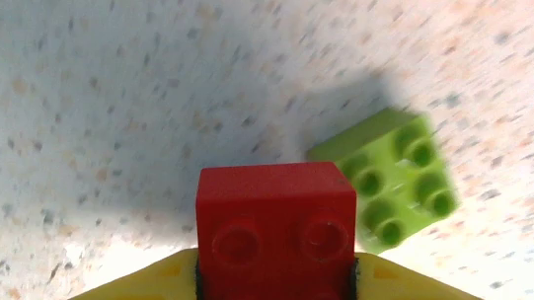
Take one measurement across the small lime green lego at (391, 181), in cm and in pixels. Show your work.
Real size ≈ 3.5 cm
Opposite edges: (358, 123), (420, 229)
Apparent size = √((420 - 358)² + (229 - 123)²) = 123 px
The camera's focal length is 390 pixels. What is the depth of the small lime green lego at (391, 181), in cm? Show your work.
Depth = focal length × real size / apparent size = 390 × 3.5 / 123 = 11.1 cm
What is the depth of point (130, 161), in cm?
11.1
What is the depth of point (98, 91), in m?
0.106
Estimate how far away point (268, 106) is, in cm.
11.5
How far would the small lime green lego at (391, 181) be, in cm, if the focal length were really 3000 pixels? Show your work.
Depth = focal length × real size / apparent size = 3000 × 3.5 / 123 = 85.4 cm
